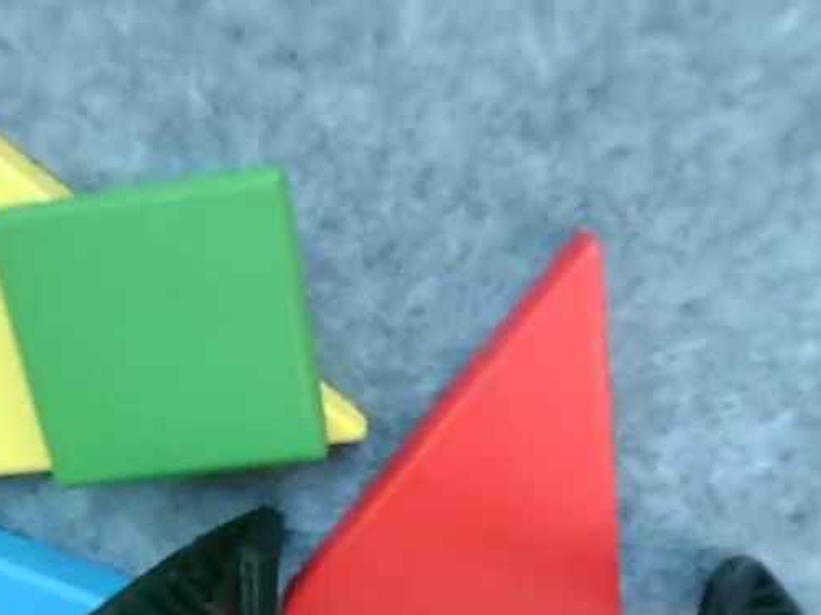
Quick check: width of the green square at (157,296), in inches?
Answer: 1.3 inches
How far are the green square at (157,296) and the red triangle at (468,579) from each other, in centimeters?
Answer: 5.6 centimeters
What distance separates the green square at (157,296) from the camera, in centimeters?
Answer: 8.2 centimeters
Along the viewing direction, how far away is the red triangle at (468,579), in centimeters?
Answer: 10.2 centimeters
